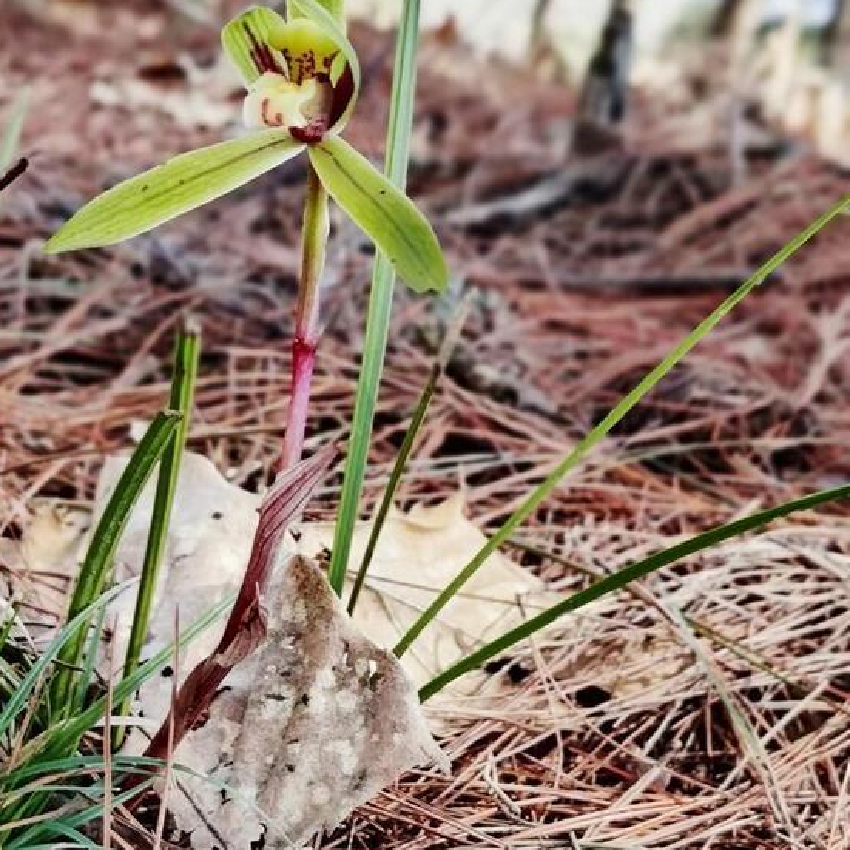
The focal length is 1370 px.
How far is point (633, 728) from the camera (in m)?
0.203
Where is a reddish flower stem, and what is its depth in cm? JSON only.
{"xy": [276, 499], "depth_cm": 15.4}
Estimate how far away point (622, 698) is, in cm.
20.6
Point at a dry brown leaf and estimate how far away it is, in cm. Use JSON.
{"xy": [296, 728], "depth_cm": 17.0}
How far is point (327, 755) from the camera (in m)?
0.168
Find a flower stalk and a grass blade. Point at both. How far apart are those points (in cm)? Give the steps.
Flower stalk: at (306, 317), depth ≈ 16.4 cm
Grass blade: at (378, 263), depth ≈ 18.7 cm
Difference across the image ≈ 1.2 cm
Depth difference = 18.7 - 16.4 = 2.3 cm
Total distance = √(difference across the image² + depth difference²) = √(1.2² + 2.3²) = 2.6 cm
